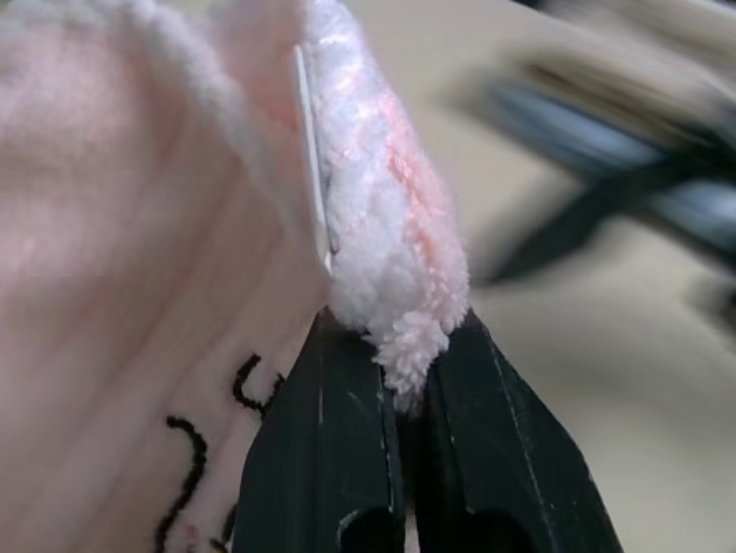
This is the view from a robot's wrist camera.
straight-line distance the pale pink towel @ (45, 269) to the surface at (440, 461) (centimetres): 9.2
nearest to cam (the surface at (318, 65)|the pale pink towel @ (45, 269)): surface at (318, 65)
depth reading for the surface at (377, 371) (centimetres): 6.8
